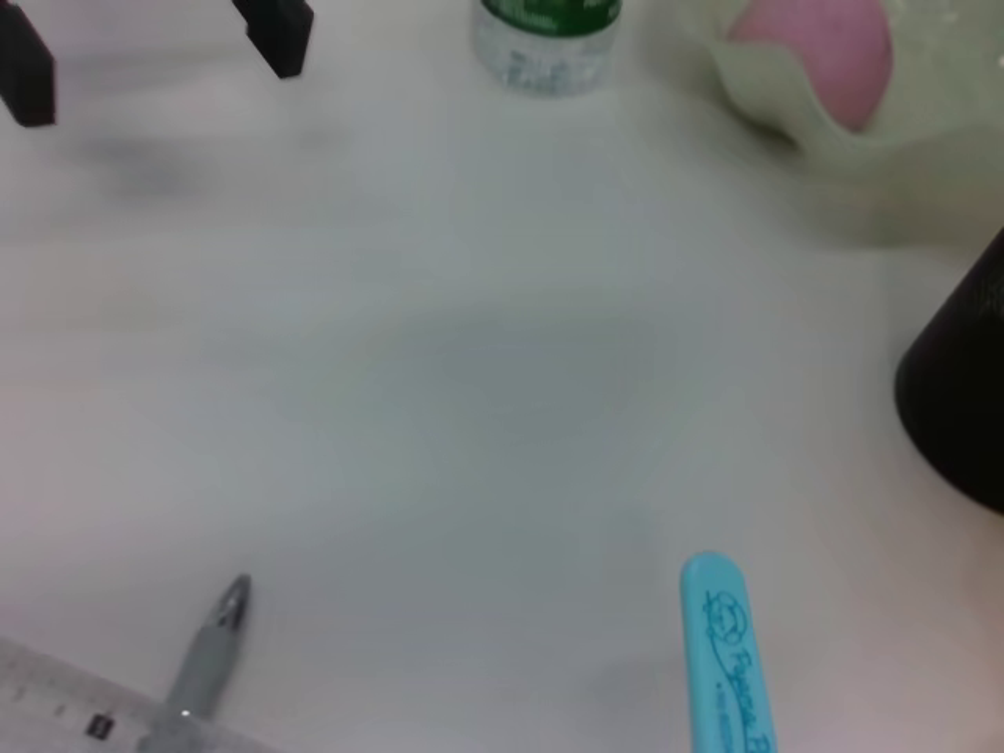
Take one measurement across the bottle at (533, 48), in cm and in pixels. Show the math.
Physical size ≈ 5.4 cm
Opposite edges: (476, 48), (611, 48)
Apparent size = 611 - 476 = 135 px
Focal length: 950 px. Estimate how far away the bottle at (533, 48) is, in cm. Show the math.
Distance from the camera = focal length · physical size / apparent size = 950 · 5.4 / 135 = 38.0 cm
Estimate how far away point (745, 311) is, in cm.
33.8
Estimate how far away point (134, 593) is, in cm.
25.3
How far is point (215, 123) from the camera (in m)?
0.358
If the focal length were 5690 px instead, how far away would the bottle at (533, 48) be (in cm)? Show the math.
Distance from the camera = focal length · physical size / apparent size = 5690 · 5.4 / 135 = 227.6 cm
